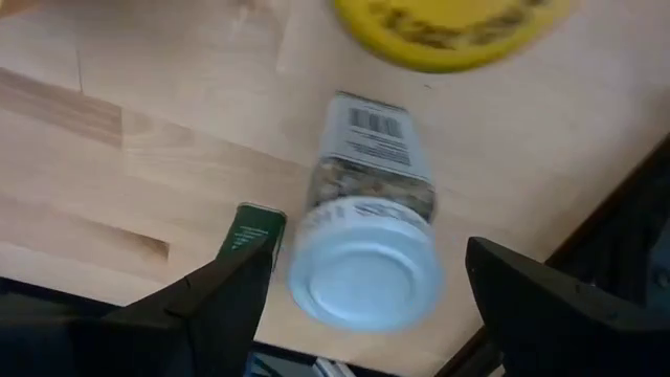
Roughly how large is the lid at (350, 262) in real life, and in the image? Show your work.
Actual size ≈ 4.1 cm
Edges: (293, 259), (439, 268)
Apparent size = √((439 - 293)² + (268 - 259)²) = 146 px
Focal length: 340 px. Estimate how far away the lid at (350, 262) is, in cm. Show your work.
Distance = focal length · actual size / apparent size = 340 · 4.1 / 146 = 9.5 cm
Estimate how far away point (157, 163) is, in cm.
20.4
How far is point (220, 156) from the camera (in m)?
0.20
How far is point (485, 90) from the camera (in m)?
0.17
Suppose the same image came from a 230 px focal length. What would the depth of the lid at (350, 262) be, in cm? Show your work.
Distance = focal length · actual size / apparent size = 230 · 4.1 / 146 = 6.5 cm
